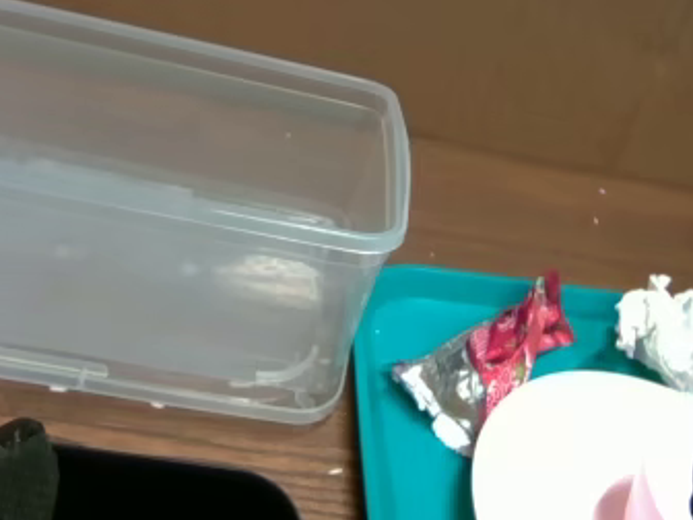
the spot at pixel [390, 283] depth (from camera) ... 0.398 metres
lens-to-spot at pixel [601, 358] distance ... 0.396 metres
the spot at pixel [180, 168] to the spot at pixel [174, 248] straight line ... 0.194 metres
